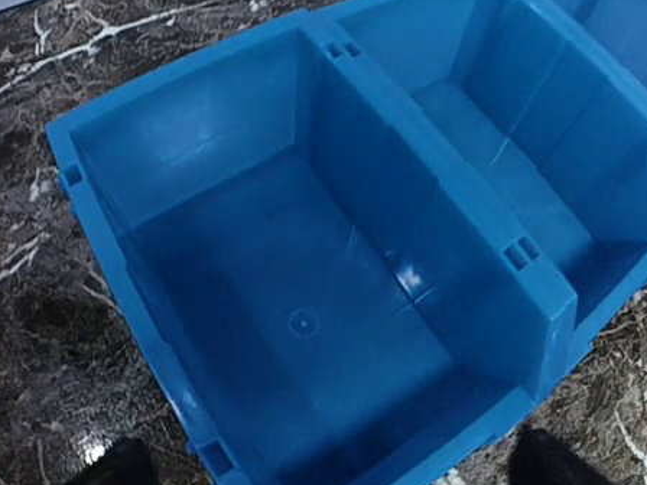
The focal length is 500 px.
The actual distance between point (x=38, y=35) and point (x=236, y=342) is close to 344 millimetres.
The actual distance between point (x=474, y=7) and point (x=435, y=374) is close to 256 millimetres.
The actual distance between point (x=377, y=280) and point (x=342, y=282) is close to 22 millimetres.
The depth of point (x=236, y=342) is 287 millimetres.
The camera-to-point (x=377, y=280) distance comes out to 308 millimetres.
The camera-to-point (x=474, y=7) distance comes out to 322 millimetres.
